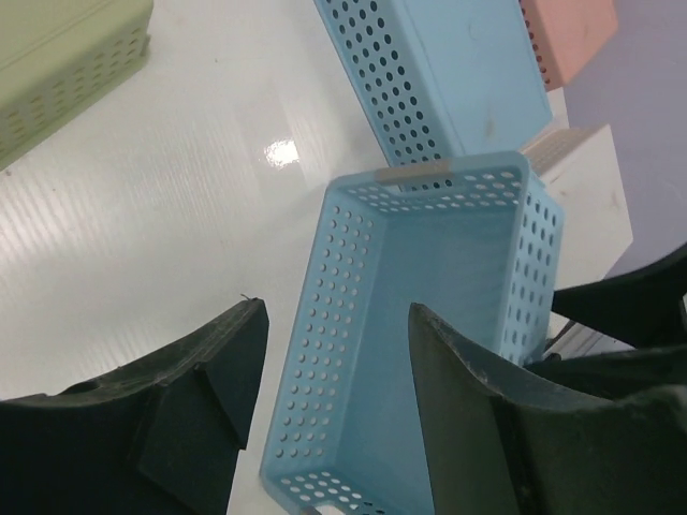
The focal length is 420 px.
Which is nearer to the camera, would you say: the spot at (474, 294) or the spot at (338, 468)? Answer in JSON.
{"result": "spot at (474, 294)"}
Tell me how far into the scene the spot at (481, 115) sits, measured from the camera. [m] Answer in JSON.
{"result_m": 0.410}
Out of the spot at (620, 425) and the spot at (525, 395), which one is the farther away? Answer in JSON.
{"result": "spot at (525, 395)"}
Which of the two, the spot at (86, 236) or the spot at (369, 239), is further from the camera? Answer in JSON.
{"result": "spot at (369, 239)"}
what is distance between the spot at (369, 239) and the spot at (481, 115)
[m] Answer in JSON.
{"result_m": 0.163}
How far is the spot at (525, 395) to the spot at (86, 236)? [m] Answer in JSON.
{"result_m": 0.317}
